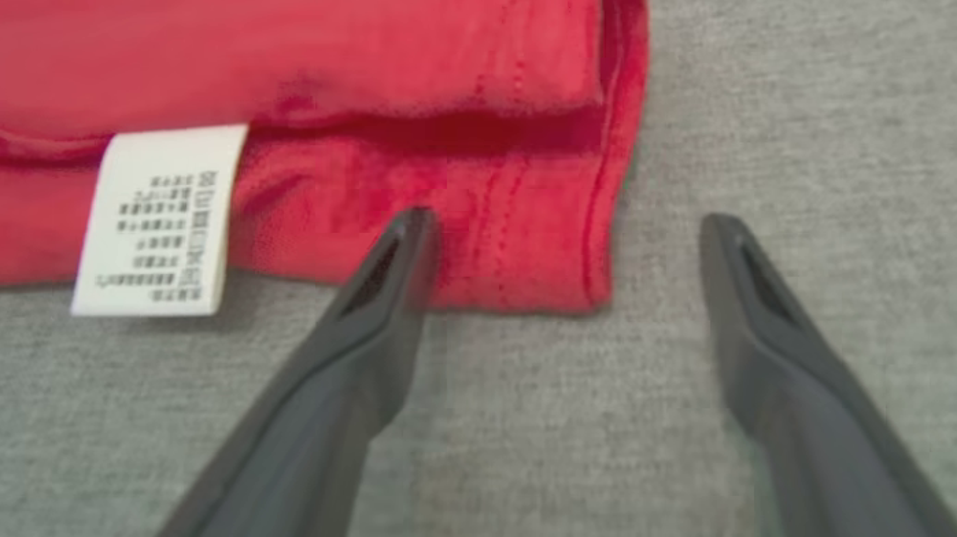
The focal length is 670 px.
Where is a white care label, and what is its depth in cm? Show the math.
Pixel: (161, 202)
Endpoints: (144, 316), (172, 130)
Size in pixels = sqrt((172 - 144)^2 + (316 - 130)^2) = 188 px
True size ≈ 3.0 cm
Depth = focal length * true size / size in pixels = 670 * 3.0 / 188 = 10.7 cm
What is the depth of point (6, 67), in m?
0.134
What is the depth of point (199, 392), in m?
0.103
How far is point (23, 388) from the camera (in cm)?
10.9
